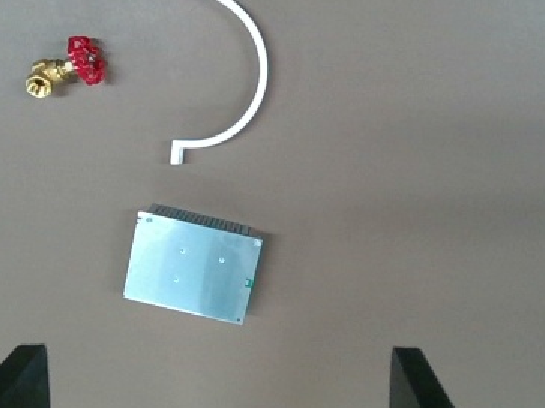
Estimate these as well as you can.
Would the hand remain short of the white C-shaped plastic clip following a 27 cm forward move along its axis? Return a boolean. true
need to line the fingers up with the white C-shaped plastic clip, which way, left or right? left
